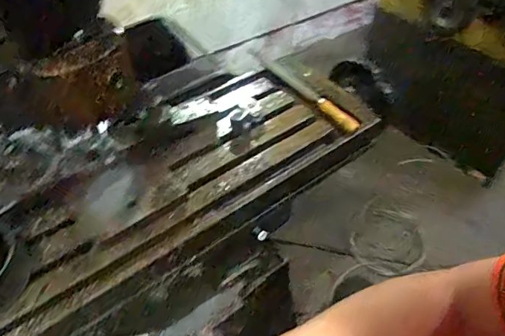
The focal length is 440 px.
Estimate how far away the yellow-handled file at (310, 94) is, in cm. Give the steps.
Edge pixels: (255, 56), (358, 130)
True span: about 21.6 cm
Span in the image = sqrt((358 - 255)^2 + (130 - 56)^2) = 127 px
Distance = focal length * true span / span in the image = 440 * 21.6 / 127 = 74.8 cm
